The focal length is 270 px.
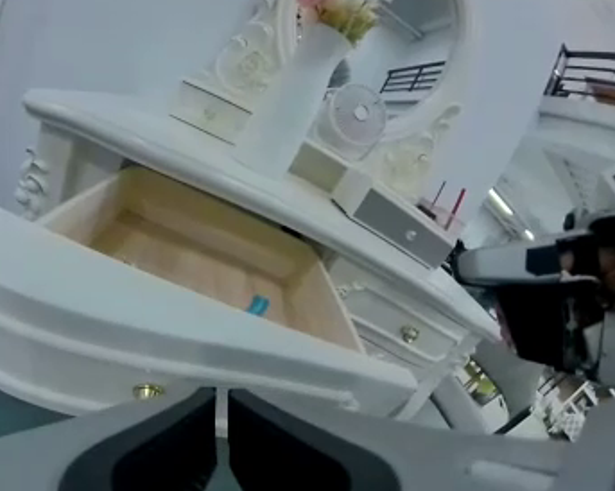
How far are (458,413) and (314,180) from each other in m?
0.883

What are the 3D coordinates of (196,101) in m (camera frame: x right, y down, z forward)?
(-0.217, -0.309, 0.497)

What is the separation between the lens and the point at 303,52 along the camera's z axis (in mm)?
353

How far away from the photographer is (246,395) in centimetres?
9.0

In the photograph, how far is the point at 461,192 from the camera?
2.581ft

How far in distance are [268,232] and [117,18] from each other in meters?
0.703

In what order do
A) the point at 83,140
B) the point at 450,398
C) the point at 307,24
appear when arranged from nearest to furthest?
the point at 83,140, the point at 307,24, the point at 450,398

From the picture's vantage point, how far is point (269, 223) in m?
0.419

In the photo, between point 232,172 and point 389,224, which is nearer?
point 232,172

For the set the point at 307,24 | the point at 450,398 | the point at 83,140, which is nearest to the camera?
the point at 83,140

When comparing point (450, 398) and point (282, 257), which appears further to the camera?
point (450, 398)

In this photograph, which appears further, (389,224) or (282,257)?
(389,224)

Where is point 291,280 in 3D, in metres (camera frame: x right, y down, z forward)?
(-0.026, 0.058, 0.453)

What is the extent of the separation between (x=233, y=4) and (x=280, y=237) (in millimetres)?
606

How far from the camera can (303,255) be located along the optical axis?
0.442m

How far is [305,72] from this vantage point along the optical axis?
1.185 feet

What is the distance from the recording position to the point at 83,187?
29.6cm

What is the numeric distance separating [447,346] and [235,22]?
2.883ft

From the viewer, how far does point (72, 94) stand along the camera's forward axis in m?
0.282

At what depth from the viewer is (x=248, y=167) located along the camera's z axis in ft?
1.308

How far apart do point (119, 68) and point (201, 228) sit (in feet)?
1.822

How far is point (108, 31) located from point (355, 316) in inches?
35.51

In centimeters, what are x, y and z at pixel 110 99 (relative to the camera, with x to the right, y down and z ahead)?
(-33.8, -27.7, 37.0)
